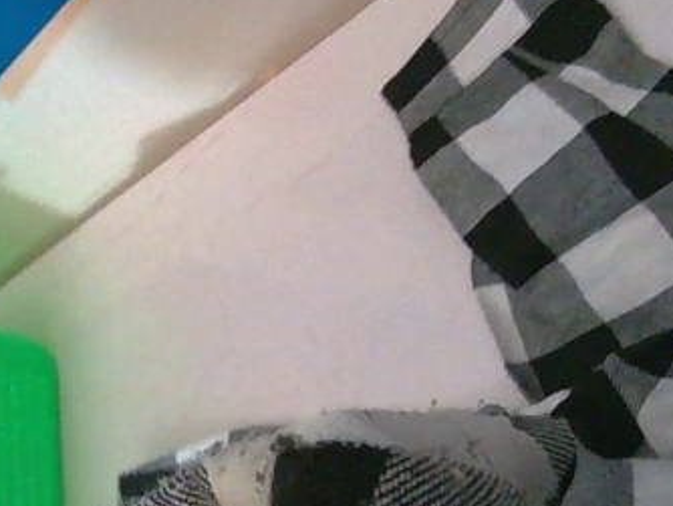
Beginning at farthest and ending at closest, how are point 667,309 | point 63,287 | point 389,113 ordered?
point 63,287 → point 389,113 → point 667,309

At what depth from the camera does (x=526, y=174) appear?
1.143 feet

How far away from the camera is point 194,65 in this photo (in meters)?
0.47

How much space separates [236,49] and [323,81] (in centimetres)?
5.5

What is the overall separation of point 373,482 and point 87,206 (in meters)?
0.55

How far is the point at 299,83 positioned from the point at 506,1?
0.431 feet

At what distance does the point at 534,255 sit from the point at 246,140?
212 millimetres

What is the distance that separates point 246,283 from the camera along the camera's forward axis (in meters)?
0.47

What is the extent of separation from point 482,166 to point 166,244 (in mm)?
240

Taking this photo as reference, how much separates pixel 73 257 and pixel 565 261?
388 millimetres

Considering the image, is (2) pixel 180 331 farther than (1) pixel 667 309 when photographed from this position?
Yes

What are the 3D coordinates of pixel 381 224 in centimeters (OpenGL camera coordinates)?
(2.2, 1.4, -41.2)

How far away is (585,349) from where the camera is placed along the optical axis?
32.9 cm

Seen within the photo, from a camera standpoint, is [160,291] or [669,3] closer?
[669,3]

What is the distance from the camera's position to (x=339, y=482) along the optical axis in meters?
0.07

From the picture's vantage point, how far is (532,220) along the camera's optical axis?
1.131 ft

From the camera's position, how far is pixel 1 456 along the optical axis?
502 mm

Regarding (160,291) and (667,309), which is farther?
(160,291)

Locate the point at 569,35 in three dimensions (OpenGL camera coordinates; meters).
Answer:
(0.099, 0.093, -0.359)

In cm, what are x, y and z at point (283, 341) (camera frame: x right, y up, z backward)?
(-3.0, -5.0, -44.0)

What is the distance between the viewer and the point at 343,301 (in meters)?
0.42

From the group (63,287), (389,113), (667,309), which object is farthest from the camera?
(63,287)

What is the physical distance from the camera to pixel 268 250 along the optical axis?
460 millimetres
